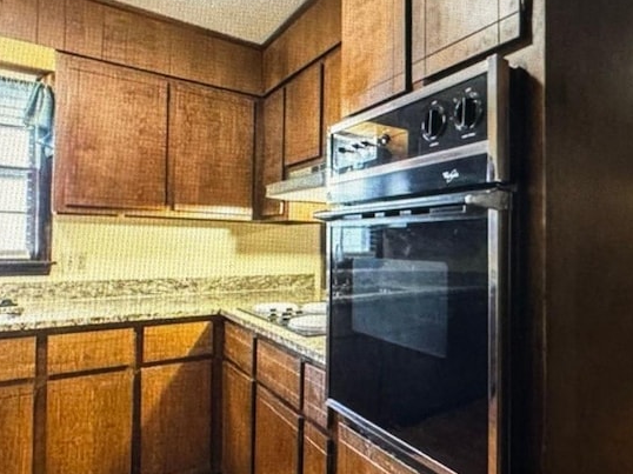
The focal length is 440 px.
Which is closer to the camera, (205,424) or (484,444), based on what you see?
(484,444)

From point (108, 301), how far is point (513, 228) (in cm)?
224

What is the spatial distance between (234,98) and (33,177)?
1.21 meters

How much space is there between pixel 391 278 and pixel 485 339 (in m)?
0.29

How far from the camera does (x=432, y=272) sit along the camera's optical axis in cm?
96

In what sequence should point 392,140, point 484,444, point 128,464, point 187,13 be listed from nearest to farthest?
1. point 484,444
2. point 392,140
3. point 128,464
4. point 187,13

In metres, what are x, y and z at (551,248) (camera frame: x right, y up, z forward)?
(0.42, -0.02, 0.80)

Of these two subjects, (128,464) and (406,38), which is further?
(128,464)

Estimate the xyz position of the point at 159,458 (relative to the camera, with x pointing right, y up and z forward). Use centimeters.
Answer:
(-76, -107, 207)

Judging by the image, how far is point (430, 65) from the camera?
41.7 inches

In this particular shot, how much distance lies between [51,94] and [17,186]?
533mm

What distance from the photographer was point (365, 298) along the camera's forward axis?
1174 millimetres

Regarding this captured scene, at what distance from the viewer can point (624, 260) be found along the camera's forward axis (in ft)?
2.92

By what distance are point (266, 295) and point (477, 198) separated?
221 cm

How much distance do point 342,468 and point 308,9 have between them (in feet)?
6.80

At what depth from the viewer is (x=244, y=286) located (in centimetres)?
291

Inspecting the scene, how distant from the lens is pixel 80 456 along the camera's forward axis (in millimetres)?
1881

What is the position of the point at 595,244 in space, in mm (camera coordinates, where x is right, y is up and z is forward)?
(525, -14, 852)

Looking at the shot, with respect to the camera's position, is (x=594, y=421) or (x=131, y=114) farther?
(x=131, y=114)

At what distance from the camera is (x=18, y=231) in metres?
2.31

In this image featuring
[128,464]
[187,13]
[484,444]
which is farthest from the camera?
[187,13]

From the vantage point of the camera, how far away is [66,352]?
186cm

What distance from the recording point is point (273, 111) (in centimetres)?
262
